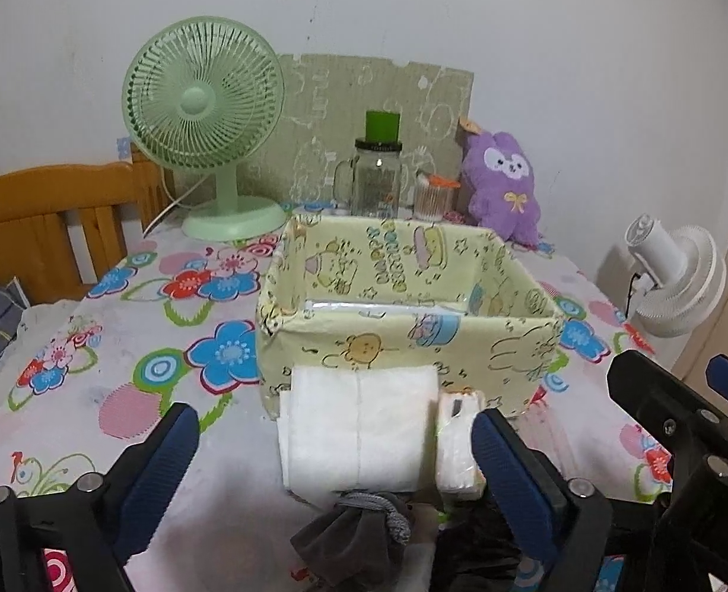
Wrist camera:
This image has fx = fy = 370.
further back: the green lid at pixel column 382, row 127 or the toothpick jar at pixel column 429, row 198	toothpick jar
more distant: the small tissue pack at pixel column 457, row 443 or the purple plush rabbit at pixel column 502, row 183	purple plush rabbit
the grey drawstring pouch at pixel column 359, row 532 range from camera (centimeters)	14.2
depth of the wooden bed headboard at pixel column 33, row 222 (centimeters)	57.1
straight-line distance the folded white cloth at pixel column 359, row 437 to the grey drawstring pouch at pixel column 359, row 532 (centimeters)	5.0
